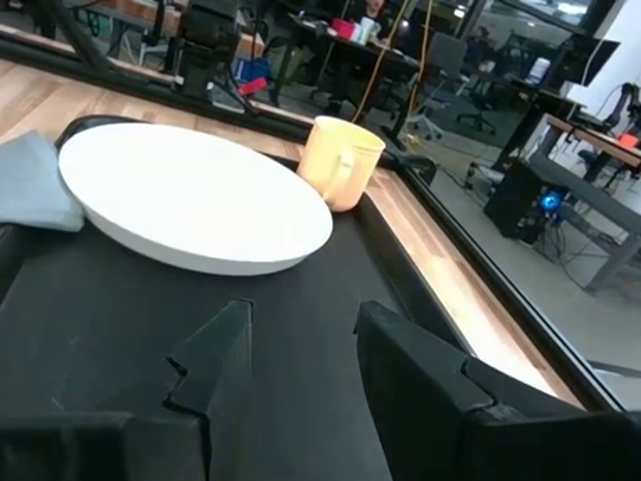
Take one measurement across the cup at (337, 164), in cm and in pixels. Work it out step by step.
True size ≈ 8.1 cm
Opposite edges: (305, 148), (367, 179)
Apparent size = √((367 − 305)² + (179 − 148)²) = 69 px
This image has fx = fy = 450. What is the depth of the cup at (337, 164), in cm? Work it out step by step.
Depth = focal length × true size / apparent size = 450 × 8.1 / 69 = 52.8 cm
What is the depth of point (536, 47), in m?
3.79
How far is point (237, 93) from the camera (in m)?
0.73
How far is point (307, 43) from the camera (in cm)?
356.6
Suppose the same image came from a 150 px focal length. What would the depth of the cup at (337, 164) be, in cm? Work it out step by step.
Depth = focal length × true size / apparent size = 150 × 8.1 / 69 = 17.6 cm
